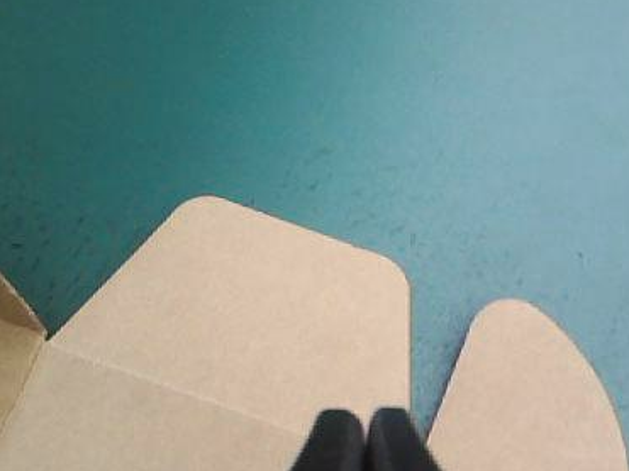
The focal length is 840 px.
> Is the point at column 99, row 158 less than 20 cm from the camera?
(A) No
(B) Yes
A
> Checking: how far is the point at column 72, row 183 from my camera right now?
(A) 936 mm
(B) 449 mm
B
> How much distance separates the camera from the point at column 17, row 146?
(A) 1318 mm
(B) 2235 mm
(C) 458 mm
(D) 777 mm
C
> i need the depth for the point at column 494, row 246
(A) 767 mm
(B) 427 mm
B
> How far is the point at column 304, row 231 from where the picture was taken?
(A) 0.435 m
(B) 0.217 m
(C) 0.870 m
A
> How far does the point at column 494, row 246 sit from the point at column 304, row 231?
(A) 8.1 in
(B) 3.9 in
B
